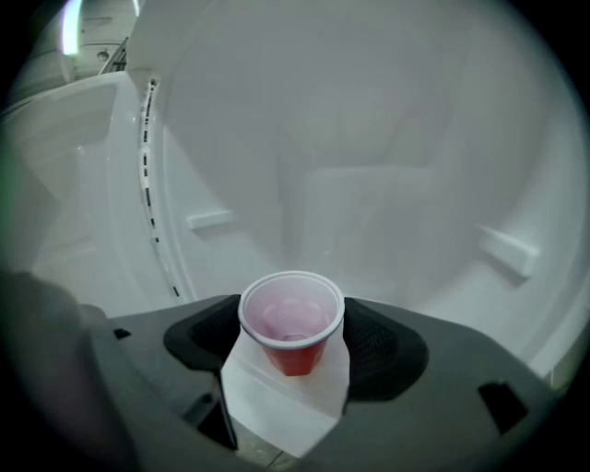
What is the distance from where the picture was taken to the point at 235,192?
33.9cm

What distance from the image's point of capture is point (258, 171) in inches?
12.93

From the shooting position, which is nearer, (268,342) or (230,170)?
(268,342)

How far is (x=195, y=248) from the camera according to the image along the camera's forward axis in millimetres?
349

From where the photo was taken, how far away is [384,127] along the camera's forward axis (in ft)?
0.776

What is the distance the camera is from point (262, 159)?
32.0cm

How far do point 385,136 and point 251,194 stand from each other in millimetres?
353

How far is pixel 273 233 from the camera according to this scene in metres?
0.369

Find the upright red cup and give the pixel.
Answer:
(292, 324)

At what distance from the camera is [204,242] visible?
35.1cm

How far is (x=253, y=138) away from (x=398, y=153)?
1.146ft

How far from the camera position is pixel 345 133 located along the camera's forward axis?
0.868 feet

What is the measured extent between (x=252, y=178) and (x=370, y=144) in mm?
293

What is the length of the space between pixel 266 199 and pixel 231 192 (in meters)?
0.096

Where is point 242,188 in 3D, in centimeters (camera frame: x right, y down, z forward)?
(-13.4, -11.3, 33.8)

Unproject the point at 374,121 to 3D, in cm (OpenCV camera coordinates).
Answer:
(18.0, -24.9, 23.7)
